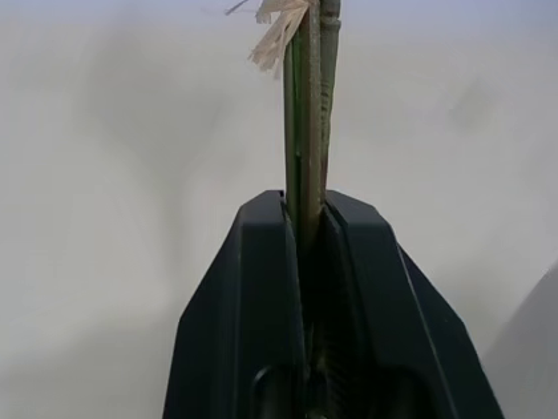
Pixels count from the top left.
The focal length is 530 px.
Question: Length of the straight line joining the stems at pixel (311,92) and point (160,257)?
Answer: ~21.3 cm

Question: Which is nearest the camera out of point (140,266) and point (379,217)?
Answer: Point (379,217)

Question: Estimate how far point (140,266) lies from point (343,418) in the physical scene.
Answer: ~21.6 cm

Question: From the camera, how far is the stems at pixel (311,92)?
Answer: ~8.0 cm

Question: Quick one: depth of point (160,257)?
Answer: ~27.8 cm

Question: Let me know the depth of point (343,418).
Answer: ~7.0 cm

Question: If you measured straight from point (283,201) to point (385,264) with a ruler, what would you get?
Answer: ~2.0 cm

